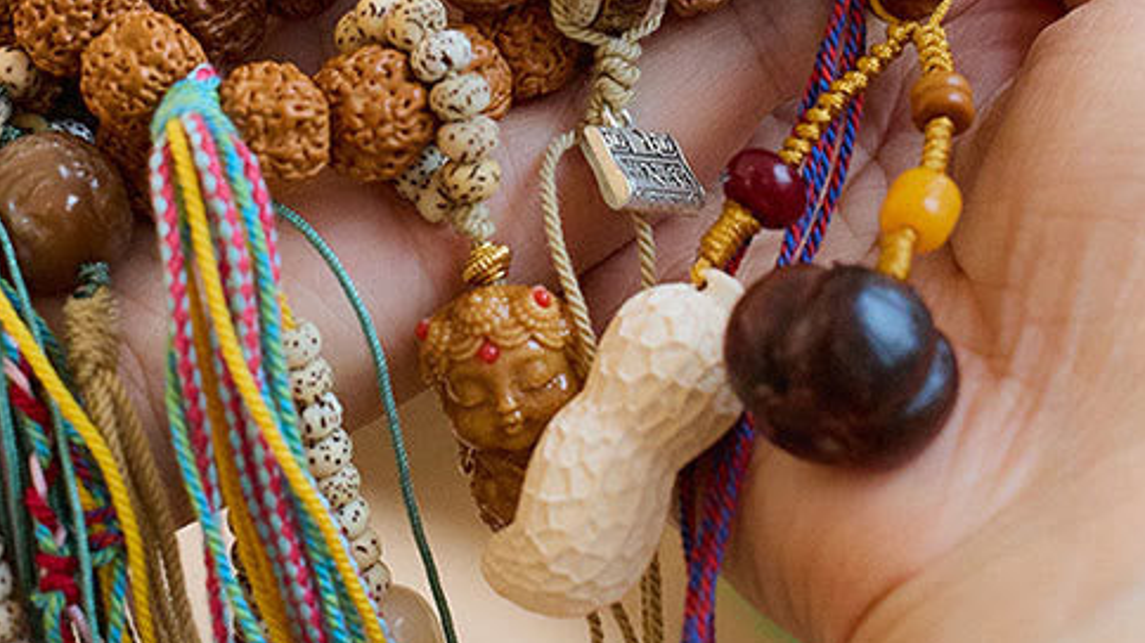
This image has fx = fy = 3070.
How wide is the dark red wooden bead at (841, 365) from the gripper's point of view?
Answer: ~25 mm
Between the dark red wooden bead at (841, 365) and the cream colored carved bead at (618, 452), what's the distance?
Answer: ~31 mm
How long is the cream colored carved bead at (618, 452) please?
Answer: ~42 mm
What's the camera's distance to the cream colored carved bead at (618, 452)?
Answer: ~337 mm
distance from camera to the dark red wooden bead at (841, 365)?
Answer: ~318 mm
